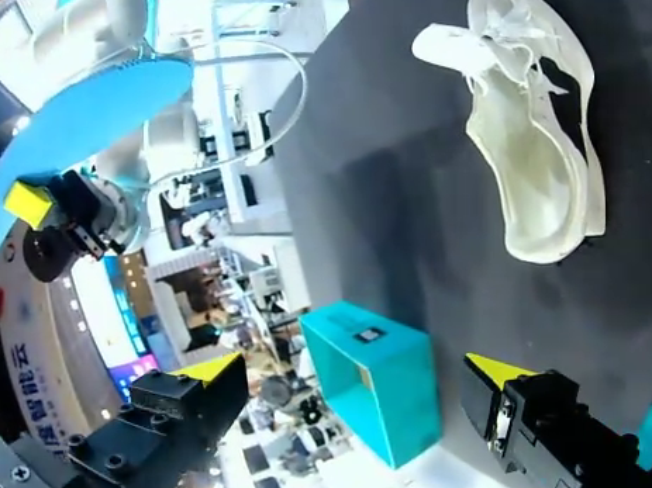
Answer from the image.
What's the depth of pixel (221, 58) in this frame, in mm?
1323 mm
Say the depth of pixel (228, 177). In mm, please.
2338 mm
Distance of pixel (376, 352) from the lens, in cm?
50.4 cm
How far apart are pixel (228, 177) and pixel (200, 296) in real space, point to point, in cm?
438.7 cm
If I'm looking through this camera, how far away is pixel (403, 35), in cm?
36.2 cm
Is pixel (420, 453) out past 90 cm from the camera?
No
